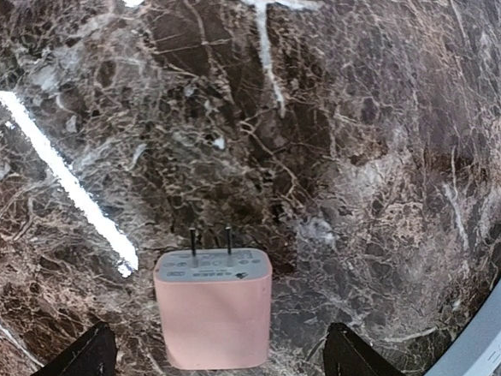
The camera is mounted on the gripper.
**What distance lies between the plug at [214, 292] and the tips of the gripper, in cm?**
My estimate: 1.9 cm.

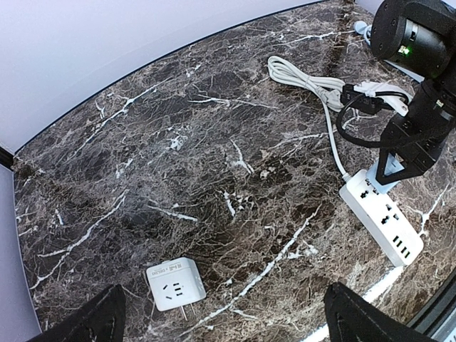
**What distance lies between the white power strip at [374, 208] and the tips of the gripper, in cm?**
My estimate: 29.6 cm.

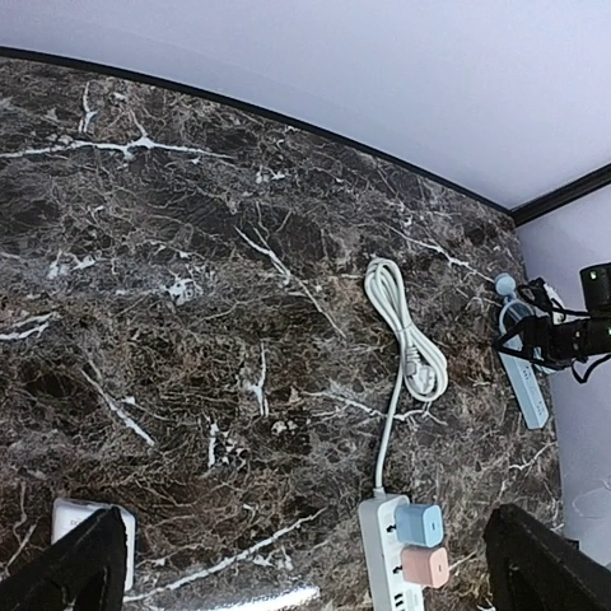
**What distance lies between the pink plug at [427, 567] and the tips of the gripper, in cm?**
My estimate: 37.0 cm.

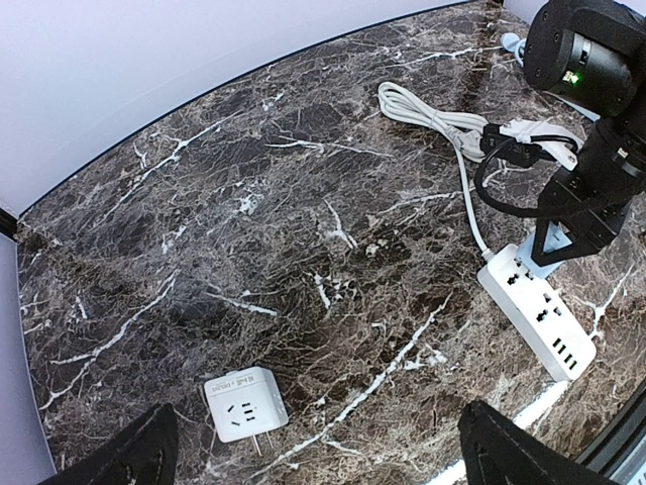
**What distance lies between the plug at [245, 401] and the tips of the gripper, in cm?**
My estimate: 20.1 cm.

